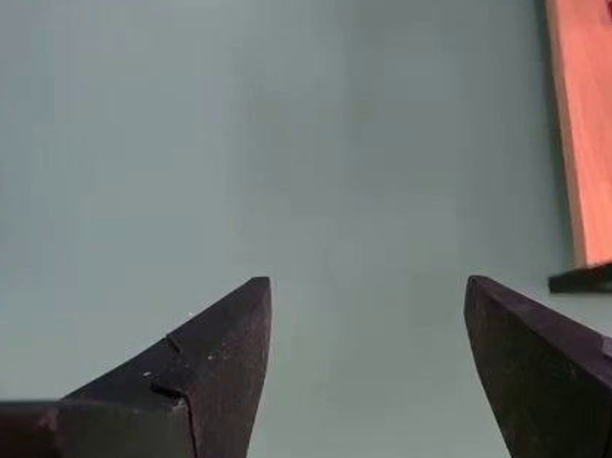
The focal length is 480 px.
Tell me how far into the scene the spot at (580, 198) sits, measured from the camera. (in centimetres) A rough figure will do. Approximately 25cm.
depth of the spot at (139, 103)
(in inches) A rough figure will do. I'd say 13in.
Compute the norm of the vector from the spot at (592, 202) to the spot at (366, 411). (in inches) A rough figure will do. About 7in apart.
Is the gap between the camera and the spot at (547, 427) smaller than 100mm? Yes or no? Yes.
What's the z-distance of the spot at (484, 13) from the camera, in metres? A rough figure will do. I'd estimate 0.33m.
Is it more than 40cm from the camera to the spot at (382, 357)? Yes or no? No.
